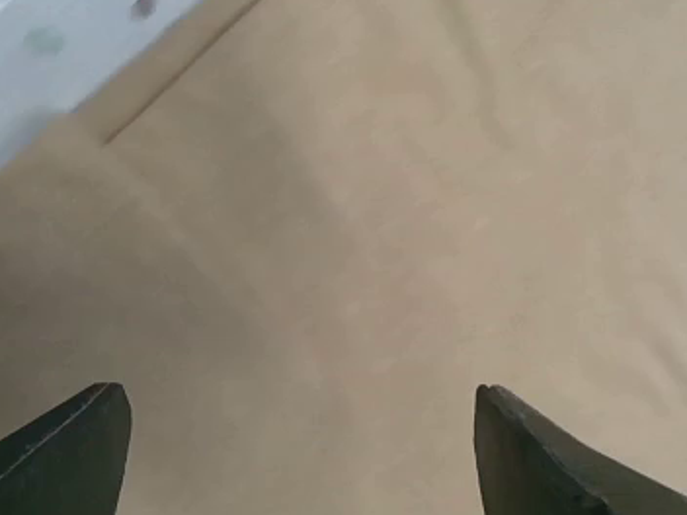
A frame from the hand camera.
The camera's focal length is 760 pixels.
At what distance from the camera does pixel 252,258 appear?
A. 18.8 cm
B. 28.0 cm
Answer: A
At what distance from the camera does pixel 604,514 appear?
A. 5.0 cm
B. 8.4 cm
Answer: B
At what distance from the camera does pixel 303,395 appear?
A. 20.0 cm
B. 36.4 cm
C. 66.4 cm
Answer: A
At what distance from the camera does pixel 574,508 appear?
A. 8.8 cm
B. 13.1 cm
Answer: A
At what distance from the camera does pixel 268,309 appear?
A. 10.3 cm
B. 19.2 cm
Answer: B
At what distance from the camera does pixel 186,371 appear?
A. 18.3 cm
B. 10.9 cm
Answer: A
